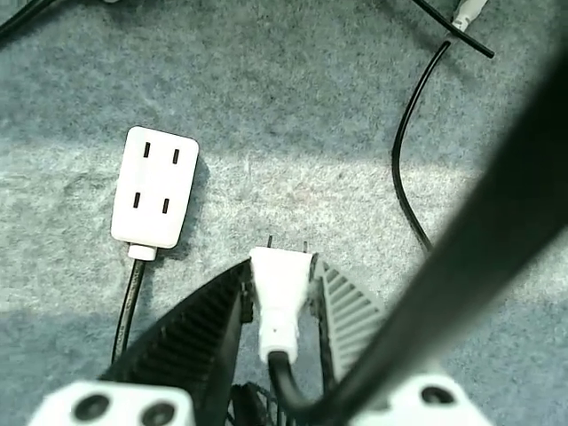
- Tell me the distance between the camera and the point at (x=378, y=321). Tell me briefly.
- About 9.8 cm.
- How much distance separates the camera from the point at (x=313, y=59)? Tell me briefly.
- 20.1 cm from the camera.
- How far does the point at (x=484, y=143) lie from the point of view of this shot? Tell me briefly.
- About 23.5 cm.
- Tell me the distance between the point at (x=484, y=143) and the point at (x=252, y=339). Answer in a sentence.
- The distance is about 17.2 cm.
